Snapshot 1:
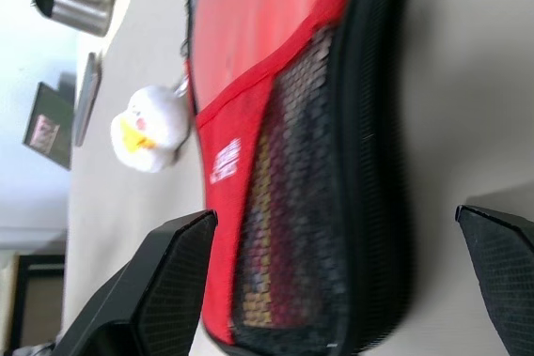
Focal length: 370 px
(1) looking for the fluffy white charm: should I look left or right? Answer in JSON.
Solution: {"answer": "left"}
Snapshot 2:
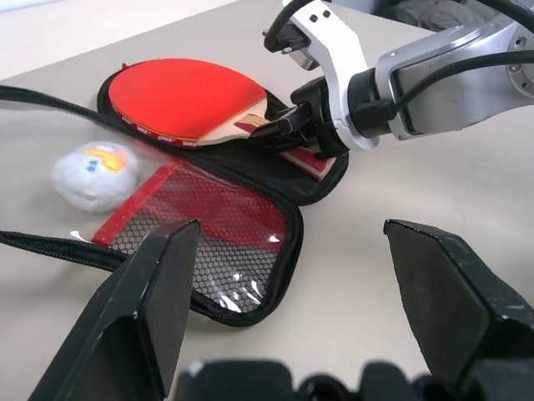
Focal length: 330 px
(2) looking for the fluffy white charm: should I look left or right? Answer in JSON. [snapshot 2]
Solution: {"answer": "left"}
